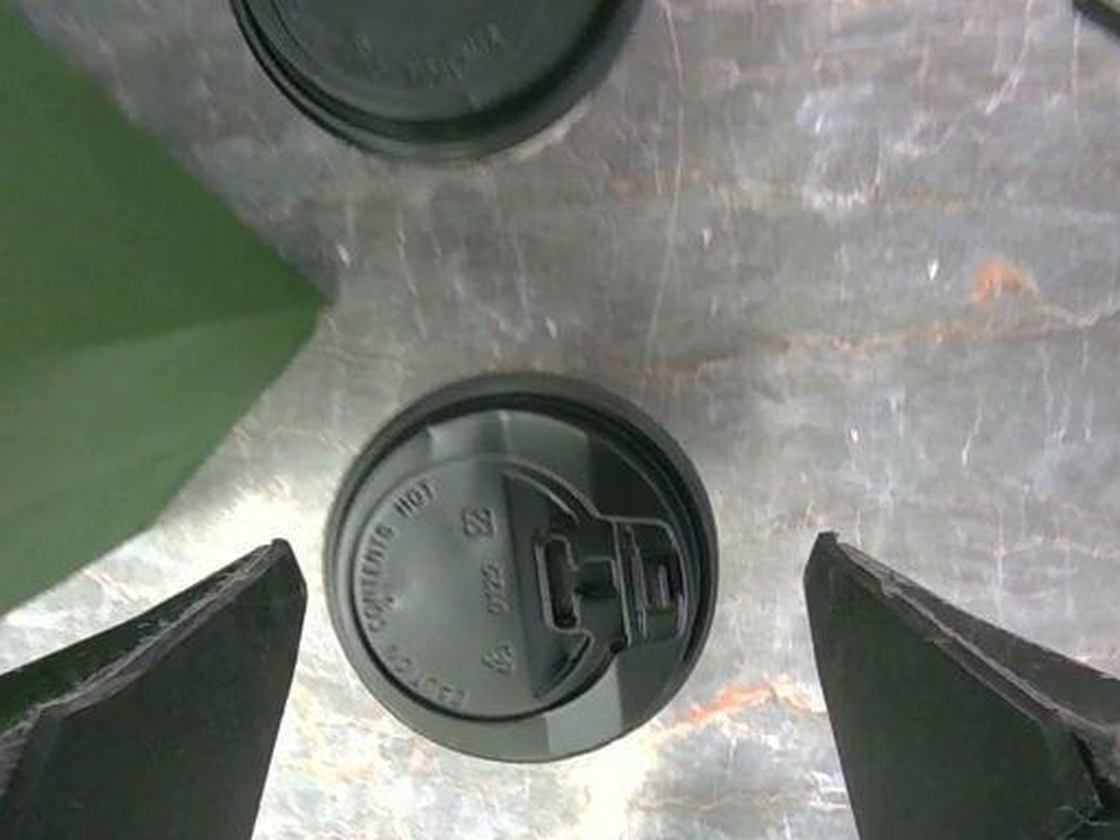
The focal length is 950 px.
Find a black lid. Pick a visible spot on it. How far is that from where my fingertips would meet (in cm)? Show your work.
Where the fingertips would meet: pixel (551, 564), depth ≈ 15.0 cm
Black lid: pixel (517, 558), depth ≈ 20.3 cm
Ahead = object depth − fingertip depth = 20.3 − 15.0 = 5.3 cm
Right of the fingertips ≈ -0.8 cm
Down from the fingertips ≈ 0.5 cm
Total distance = √(ahead² + right² + down²) = √(5.3² + (-0.8)² + 0.5²) = 5.4 cm
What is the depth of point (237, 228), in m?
0.30
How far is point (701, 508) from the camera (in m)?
0.20
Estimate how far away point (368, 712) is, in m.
0.34
